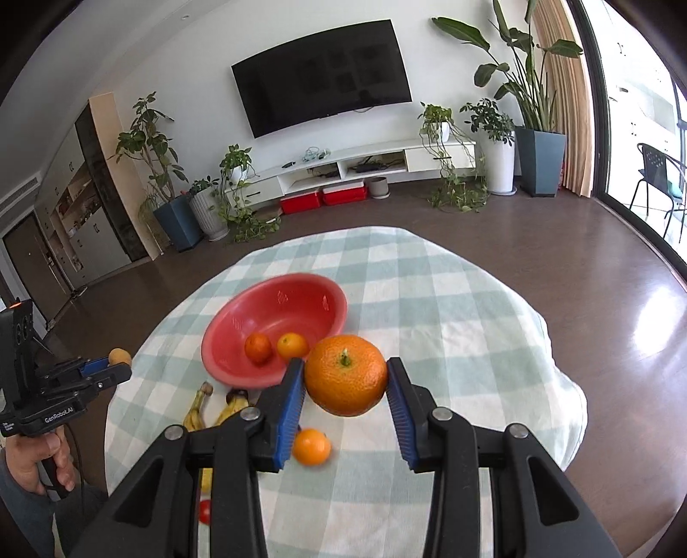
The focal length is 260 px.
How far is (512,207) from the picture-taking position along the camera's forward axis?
151.4 centimetres

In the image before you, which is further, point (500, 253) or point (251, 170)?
point (251, 170)

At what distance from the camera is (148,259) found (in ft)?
8.459

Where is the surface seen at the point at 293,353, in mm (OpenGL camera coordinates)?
(-59, -64, -298)

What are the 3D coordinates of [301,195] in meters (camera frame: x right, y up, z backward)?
(-0.355, 0.847, -2.056)

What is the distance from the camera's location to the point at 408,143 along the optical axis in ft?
5.568

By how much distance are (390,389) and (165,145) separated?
2728 mm

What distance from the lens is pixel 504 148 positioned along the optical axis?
1.398m

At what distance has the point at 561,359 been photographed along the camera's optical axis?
68.4cm

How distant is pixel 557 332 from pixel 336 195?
1817mm

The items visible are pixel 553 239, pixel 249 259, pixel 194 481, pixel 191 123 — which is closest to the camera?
pixel 194 481

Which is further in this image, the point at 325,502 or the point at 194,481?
the point at 325,502

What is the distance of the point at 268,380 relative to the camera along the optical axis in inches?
9.27

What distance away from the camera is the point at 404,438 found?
0.260 feet

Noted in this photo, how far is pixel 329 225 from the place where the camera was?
1800 millimetres

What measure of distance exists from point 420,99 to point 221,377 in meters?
2.199

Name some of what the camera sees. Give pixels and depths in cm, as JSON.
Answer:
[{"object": "dark brown floor", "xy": [536, 241], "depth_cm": 118.3}]

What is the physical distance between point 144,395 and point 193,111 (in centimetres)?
255.5
